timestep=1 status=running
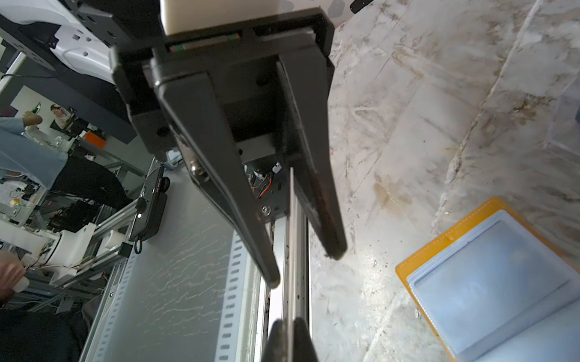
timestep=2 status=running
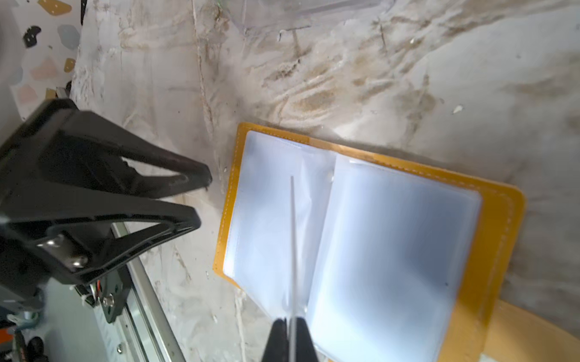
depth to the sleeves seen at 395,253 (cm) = 12.9
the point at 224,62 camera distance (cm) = 21.5
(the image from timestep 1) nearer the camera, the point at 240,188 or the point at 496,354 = point at 240,188
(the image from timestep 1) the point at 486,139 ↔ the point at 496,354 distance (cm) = 16.9
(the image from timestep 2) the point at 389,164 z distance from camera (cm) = 13.1
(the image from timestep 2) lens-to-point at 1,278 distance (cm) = 13.9
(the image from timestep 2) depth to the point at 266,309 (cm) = 17.5
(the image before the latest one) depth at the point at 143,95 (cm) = 13.1
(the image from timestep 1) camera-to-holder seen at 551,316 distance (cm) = 18.9
